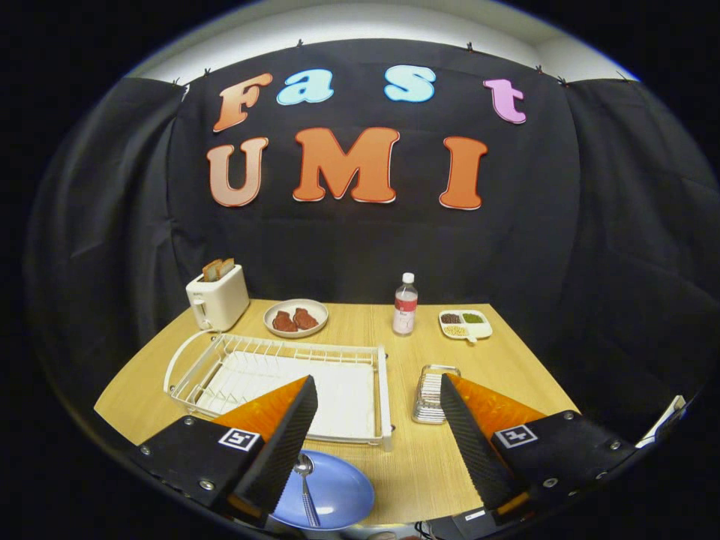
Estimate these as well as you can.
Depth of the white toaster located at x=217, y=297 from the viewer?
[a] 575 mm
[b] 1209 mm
[a] 575 mm
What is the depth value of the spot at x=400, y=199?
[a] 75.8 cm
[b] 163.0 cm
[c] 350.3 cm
[a] 75.8 cm
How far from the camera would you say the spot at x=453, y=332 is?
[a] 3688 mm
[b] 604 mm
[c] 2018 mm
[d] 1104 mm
[b] 604 mm
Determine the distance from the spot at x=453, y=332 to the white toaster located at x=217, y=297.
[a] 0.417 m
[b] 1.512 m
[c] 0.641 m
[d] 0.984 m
[c] 0.641 m
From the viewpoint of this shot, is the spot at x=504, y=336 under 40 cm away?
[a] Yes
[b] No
[b] No
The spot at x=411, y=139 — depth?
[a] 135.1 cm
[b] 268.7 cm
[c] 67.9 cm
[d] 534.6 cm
[c] 67.9 cm
